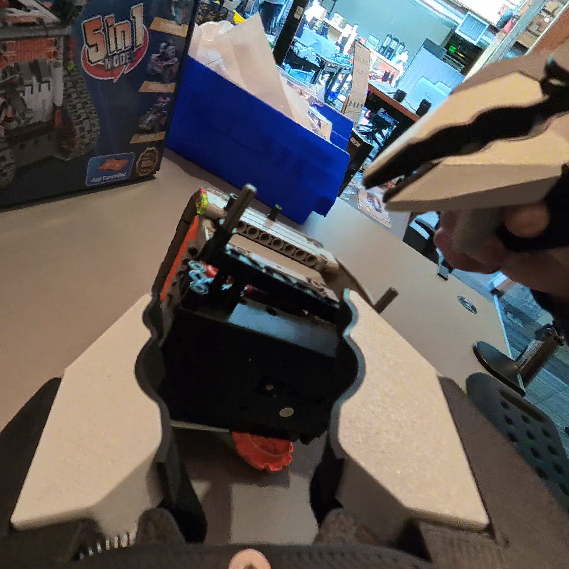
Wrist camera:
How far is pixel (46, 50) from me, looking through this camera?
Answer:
22.0 centimeters.
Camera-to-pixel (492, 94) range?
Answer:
18.9 centimeters.
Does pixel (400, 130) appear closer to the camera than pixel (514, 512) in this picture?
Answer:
No.
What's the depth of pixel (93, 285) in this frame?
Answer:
23.9 centimeters.
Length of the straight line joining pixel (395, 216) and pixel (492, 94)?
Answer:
193.5 centimeters.
